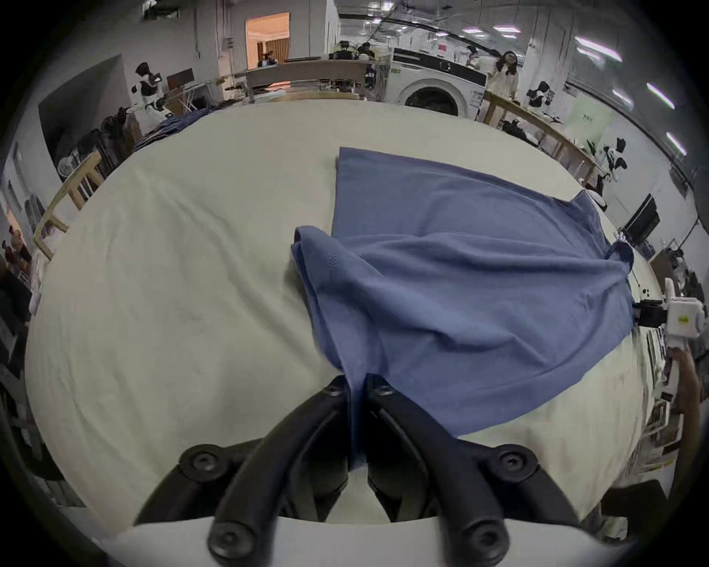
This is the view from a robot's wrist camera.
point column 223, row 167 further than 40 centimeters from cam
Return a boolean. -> false
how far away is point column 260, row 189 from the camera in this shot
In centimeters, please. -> Its depth is about 21.2 centimeters.
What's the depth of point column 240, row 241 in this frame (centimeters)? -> Estimated at 16.9 centimeters.
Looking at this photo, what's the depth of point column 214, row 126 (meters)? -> 0.392 meters or so.
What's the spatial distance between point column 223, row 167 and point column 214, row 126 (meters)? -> My estimate is 0.367 meters.
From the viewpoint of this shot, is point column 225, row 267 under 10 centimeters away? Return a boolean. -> false
